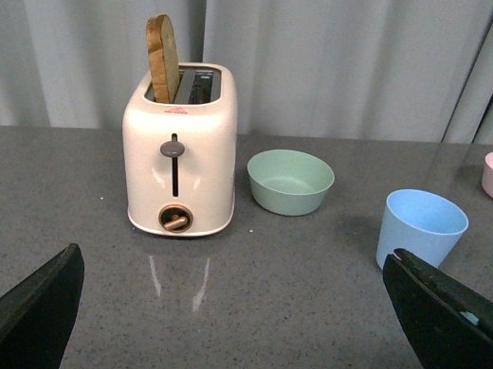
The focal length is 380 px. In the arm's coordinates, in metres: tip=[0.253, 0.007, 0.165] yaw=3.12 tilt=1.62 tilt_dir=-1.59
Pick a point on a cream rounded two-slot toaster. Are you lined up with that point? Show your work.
Cream rounded two-slot toaster: pixel (178, 161)
Where the gripper would land if it went straight down: below the image
Error right in the image ≈ -0.025 m
Error up in the image ≈ 0.275 m
Image right, in the arm's axes = (cos(yaw), sin(yaw)) = (cos(3.12), sin(3.12)) = (-1.000, 0.022)
Image up, in the arm's axes = (-sin(yaw), cos(yaw)) = (-0.022, -1.000)
Move = error right × image right + error up × image up = -0.025 × (-1.000, 0.022) + 0.275 × (-0.022, -1.000) = (0.019, -0.276) m
New position = tip + move = (0.253, 0.007) + (0.019, -0.276) = (0.272, -0.269) m
Length of the move = √(0.019² + (-0.276)²) = 0.277 m
Lined up (within 0.02 m)? 0.277 ≥ 0.02, so no
